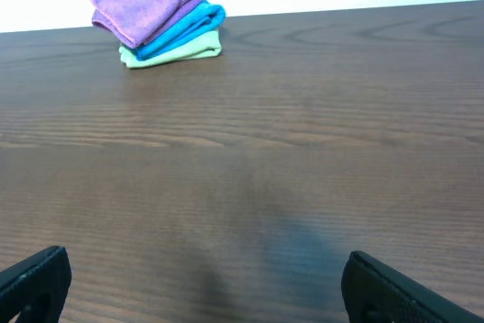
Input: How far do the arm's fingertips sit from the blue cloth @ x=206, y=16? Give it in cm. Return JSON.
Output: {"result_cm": 42.5}
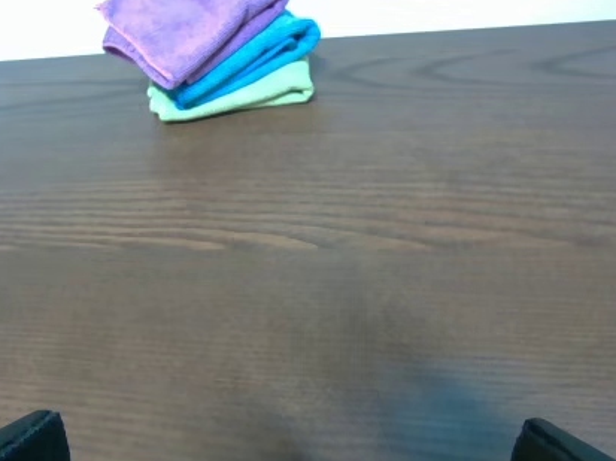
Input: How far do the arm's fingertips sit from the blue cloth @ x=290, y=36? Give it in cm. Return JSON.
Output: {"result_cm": 42.5}
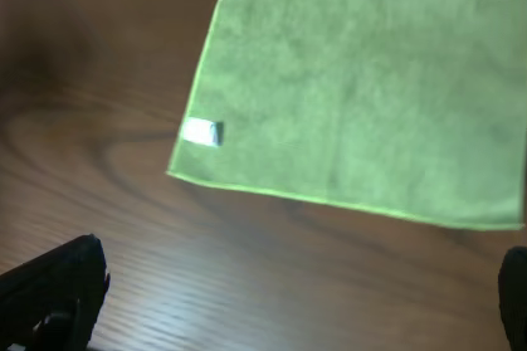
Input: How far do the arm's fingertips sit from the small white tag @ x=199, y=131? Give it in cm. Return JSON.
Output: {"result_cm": 30.0}
